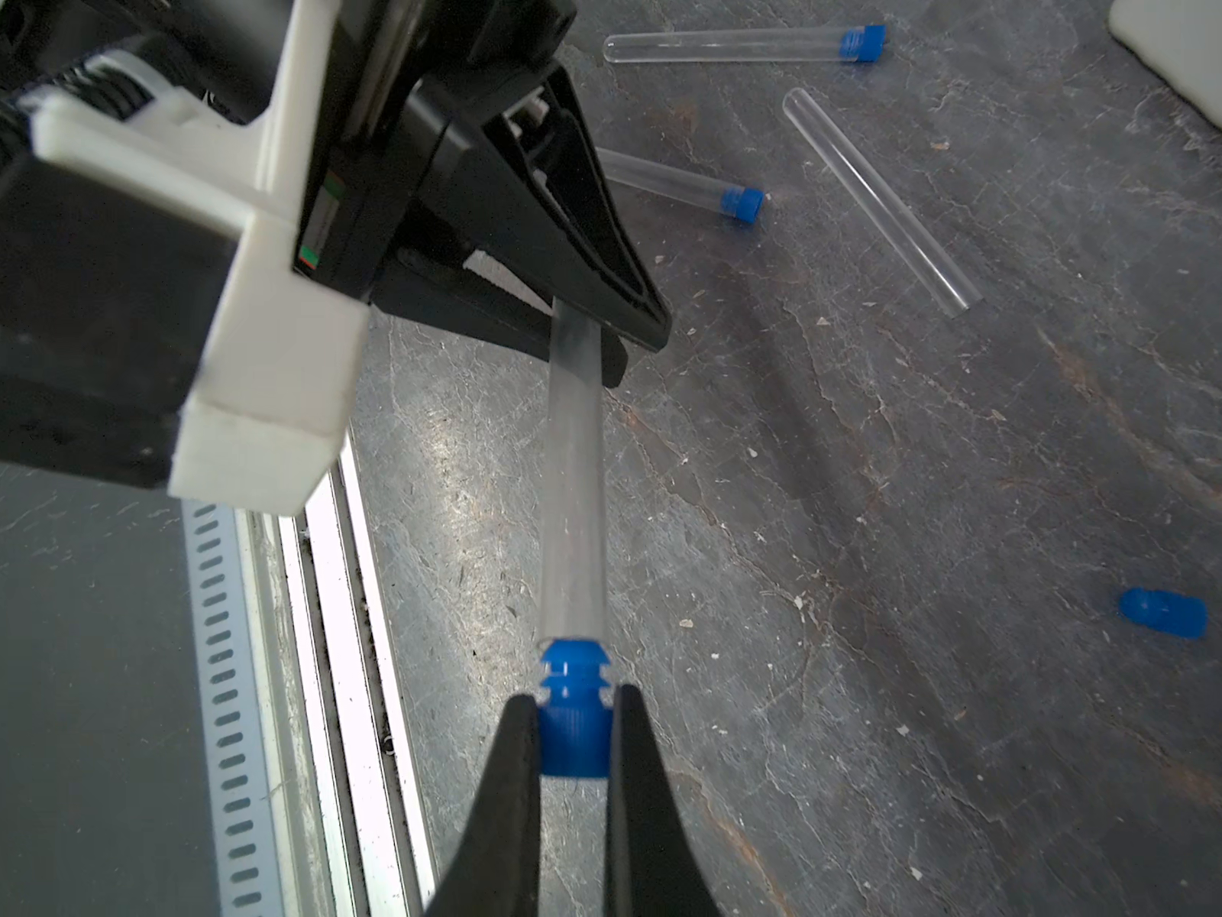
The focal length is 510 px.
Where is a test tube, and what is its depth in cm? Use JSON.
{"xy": [837, 43], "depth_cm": 30.0}
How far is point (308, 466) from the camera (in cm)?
7.7
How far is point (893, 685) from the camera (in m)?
0.24
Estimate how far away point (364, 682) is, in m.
0.29
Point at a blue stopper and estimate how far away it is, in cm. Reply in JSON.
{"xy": [572, 714], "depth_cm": 8.8}
